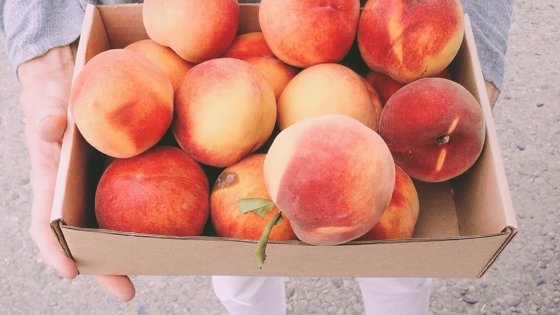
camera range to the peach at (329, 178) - 40.7 centimeters
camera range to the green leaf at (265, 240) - 41.6 centimeters
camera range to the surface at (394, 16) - 50.4 centimeters
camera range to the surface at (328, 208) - 41.0 centimeters
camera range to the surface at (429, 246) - 43.9 centimeters
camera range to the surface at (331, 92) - 50.3 centimeters
